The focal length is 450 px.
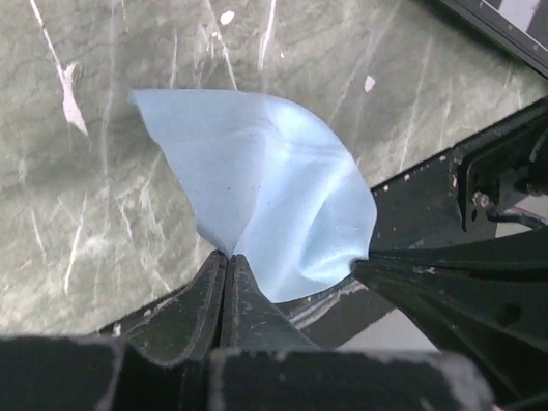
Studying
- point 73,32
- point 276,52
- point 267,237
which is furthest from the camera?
point 276,52

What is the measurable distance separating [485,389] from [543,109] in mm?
442

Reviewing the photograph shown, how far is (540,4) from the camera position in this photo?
313 mm

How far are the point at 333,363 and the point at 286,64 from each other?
23.4 centimetres

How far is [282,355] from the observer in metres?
0.033

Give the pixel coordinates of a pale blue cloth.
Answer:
(267, 200)

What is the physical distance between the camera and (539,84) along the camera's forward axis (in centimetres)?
38.8

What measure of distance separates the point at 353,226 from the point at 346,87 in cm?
11.4

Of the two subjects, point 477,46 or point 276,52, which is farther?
point 477,46

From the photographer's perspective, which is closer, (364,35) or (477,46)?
(364,35)

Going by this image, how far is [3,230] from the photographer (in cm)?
19.7

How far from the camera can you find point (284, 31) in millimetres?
241

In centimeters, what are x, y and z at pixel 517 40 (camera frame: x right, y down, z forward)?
(16.5, -11.2, 31.2)

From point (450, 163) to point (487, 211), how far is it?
0.069 meters

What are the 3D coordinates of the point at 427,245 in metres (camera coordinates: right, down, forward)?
(0.125, 0.033, 0.374)

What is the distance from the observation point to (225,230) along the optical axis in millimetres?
142

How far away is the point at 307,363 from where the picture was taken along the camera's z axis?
0.108 ft

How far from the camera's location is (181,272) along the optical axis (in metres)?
0.258
